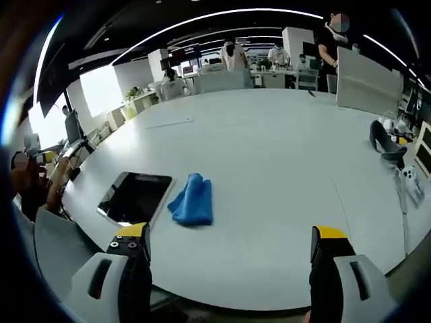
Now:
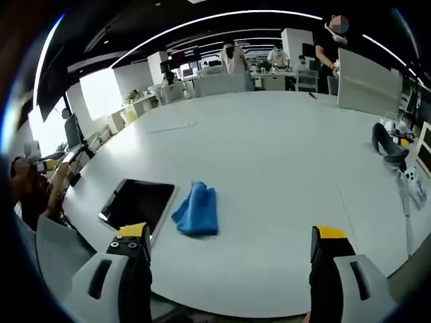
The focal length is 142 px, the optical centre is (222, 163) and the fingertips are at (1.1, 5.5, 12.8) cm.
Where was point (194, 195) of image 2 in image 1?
[190, 186]
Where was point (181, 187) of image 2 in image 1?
[178, 179]
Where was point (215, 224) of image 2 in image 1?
[210, 214]
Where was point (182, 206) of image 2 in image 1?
[179, 196]
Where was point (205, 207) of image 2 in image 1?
[201, 198]
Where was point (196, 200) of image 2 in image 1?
[192, 190]
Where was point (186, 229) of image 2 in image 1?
[181, 218]
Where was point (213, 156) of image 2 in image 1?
[210, 150]
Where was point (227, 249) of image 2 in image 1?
[221, 240]
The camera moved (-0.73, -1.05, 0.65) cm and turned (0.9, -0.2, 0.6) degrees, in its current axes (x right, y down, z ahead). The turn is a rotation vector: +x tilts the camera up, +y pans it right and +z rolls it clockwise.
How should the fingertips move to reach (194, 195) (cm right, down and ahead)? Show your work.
In image 1: (190, 186)
Lens distortion: small
Corrected for the turn = (190, 186) rotated by (-0.9, 0.2, -0.6) degrees = (191, 189)
Parallax in y = 189 - 195 = -6 px, too small to triangulate
Estimated depth ≈ 25.6 cm
Right of the camera ≈ -5.2 cm
Down from the camera ≈ 5.8 cm
From the fingertips = (right, down, depth) - fingertips = (-5.2, 5.8, 25.6) - (1.1, 5.5, 12.8) = (-6.3, 0.3, 12.8) cm
Is that point where the fingertips would close? no
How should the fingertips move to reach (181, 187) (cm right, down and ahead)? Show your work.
In image 1: (178, 179)
Lens distortion: small
Corrected for the turn = (178, 179) rotated by (-0.9, 0.2, -0.6) degrees = (179, 182)
Parallax in y = 182 - 187 = -5 px, too small to triangulate
Estimated depth ≈ 30.9 cm
Right of the camera ≈ -9.3 cm
Down from the camera ≈ 5.3 cm
From the fingertips = (right, down, depth) - fingertips = (-9.3, 5.3, 30.9) - (1.1, 5.5, 12.8) = (-10.4, -0.2, 18.1) cm
Is that point where the fingertips would close? no
